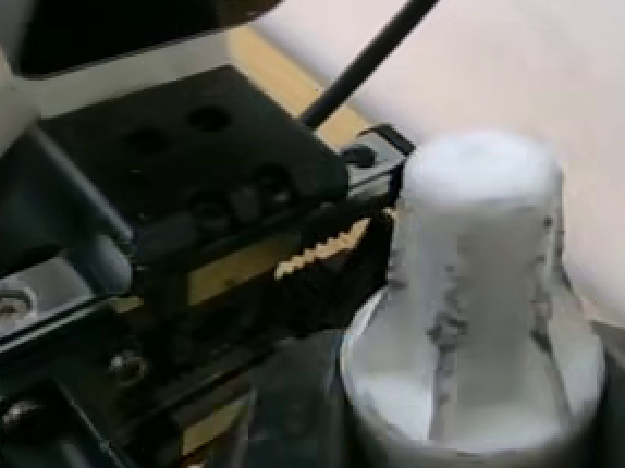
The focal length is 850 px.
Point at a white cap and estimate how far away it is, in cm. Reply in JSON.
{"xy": [473, 318], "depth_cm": 7.4}
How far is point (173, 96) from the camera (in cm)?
13.5
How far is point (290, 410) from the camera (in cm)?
7.6
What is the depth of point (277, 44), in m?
0.56
